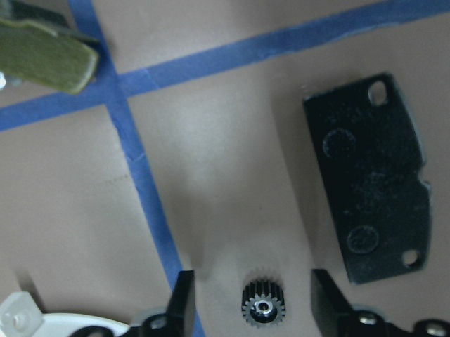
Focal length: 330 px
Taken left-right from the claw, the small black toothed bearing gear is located 0.5 centimeters to the right.
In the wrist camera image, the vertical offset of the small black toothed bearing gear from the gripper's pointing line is 0.5 centimeters down.
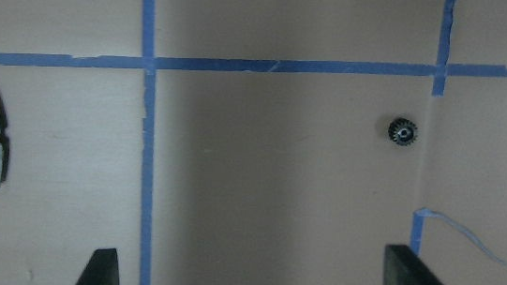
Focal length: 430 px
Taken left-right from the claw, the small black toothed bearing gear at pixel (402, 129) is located 14.3 centimeters to the right.
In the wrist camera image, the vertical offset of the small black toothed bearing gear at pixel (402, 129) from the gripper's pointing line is 0.9 centimeters up.
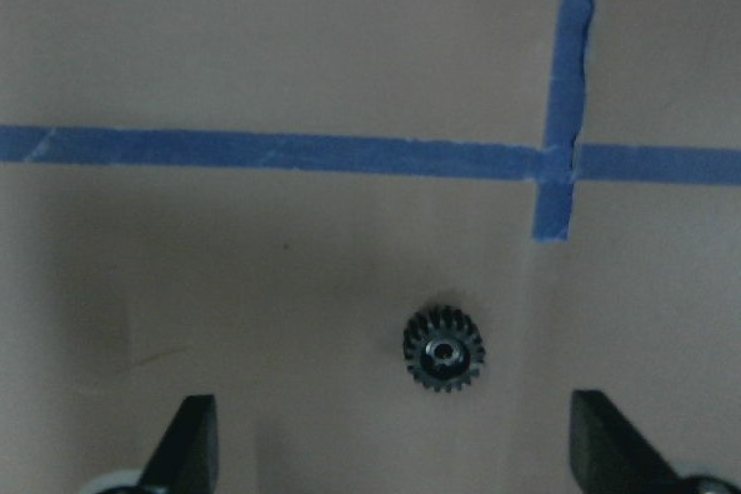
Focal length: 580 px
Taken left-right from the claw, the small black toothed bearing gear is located 1.6 centimeters to the right.
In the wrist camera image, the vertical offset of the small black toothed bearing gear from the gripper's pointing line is 1.3 centimeters up.
